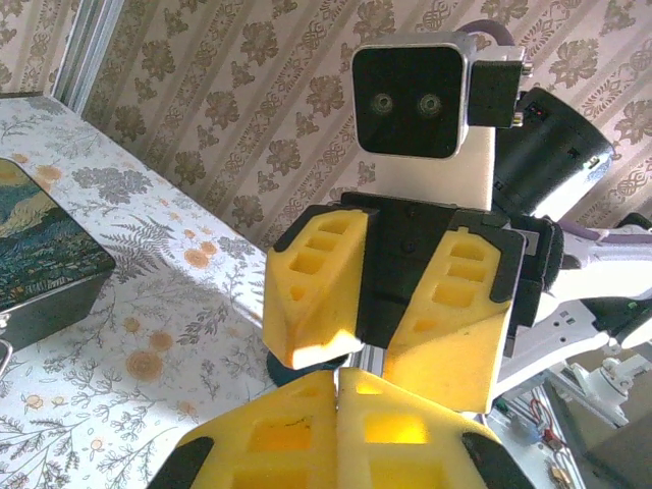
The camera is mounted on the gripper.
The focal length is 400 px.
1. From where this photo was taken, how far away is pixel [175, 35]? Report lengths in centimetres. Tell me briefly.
Estimated at 68.8 centimeters.
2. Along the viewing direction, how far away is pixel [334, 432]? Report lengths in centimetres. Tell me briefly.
Somewhere near 6.5 centimeters.
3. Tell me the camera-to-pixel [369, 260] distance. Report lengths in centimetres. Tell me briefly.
Roughly 16.2 centimeters.
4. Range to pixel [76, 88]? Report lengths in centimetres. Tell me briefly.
Approximately 73.4 centimeters.
